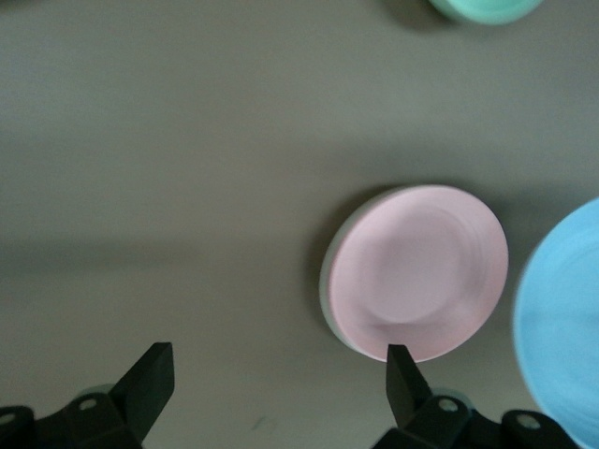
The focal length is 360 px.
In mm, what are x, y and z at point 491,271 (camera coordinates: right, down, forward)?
(205, 47, 391)

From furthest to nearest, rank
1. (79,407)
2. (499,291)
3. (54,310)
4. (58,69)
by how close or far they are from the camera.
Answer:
(499,291)
(54,310)
(58,69)
(79,407)

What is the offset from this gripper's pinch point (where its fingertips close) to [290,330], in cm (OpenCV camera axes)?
(-0.3, 4.9, 23.0)

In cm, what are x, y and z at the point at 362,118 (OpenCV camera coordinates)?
(5.8, -10.6, 34.8)

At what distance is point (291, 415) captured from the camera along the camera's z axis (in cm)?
42.6

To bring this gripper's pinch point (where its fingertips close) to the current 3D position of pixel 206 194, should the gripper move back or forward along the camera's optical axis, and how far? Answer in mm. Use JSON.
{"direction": "forward", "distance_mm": 170}

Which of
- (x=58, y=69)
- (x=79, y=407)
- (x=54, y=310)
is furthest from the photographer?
(x=54, y=310)

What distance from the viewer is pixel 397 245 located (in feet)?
1.230

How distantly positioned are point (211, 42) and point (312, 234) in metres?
0.195

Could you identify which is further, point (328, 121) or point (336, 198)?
point (336, 198)

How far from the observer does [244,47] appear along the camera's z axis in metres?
0.308

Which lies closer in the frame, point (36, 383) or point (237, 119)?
point (237, 119)

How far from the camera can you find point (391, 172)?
1.213 ft

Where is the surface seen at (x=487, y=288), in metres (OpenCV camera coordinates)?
(0.203, 0.066, 0.396)

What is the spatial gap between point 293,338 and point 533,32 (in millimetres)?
401

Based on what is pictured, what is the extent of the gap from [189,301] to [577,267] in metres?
0.414

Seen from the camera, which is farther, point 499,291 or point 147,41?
point 499,291

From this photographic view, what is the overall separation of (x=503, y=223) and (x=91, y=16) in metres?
0.446

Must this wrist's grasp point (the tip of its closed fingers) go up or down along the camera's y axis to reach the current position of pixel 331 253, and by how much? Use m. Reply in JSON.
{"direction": "up", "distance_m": 0.038}

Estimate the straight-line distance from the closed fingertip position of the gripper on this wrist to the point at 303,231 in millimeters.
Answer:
211

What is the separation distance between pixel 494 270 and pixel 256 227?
0.259m

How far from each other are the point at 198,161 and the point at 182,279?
0.115 metres

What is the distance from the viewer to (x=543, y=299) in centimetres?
39.2

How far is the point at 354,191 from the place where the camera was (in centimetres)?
36.6

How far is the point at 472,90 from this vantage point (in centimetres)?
36.4

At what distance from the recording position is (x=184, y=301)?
358 mm

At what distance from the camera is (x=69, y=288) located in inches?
12.99
